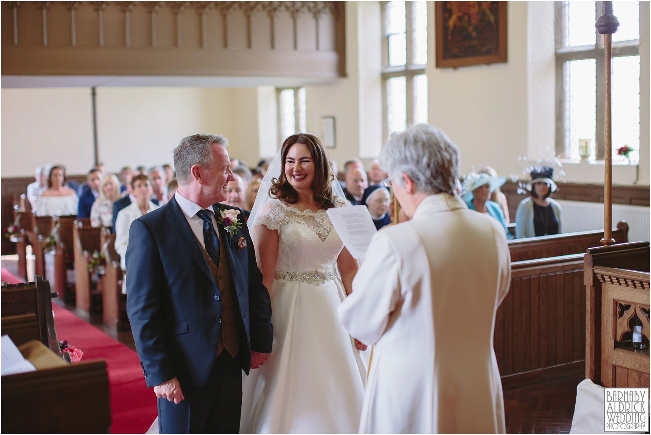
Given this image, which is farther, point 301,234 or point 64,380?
point 301,234

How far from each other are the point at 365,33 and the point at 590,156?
554 cm

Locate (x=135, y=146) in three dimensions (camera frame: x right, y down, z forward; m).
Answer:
(-4.91, -1.84, 16.22)

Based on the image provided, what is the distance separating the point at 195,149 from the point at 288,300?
847 millimetres

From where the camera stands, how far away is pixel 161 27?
1111cm

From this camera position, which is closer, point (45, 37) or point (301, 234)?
point (301, 234)

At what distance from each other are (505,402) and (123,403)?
2.64 meters

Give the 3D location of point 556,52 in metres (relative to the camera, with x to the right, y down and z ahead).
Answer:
(3.50, -2.49, 9.48)

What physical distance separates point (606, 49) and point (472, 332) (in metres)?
2.31

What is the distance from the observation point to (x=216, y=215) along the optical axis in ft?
8.48

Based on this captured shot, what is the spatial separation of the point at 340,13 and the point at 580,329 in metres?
9.47

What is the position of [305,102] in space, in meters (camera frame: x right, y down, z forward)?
(-0.46, -2.66, 14.55)

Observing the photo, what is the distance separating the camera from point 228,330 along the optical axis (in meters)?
2.50

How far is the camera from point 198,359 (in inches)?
93.0

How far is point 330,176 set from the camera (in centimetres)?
298

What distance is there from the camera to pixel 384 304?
1.84 metres

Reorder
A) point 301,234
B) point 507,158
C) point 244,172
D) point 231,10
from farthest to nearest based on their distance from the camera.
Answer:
point 231,10 > point 507,158 > point 244,172 > point 301,234

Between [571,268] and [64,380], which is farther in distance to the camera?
[571,268]

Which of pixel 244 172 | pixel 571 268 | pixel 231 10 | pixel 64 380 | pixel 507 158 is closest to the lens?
pixel 64 380

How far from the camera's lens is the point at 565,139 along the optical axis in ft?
31.1

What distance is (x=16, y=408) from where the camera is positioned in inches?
69.9

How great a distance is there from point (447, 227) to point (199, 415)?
4.19 feet

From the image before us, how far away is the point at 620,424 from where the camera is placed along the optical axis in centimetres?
318
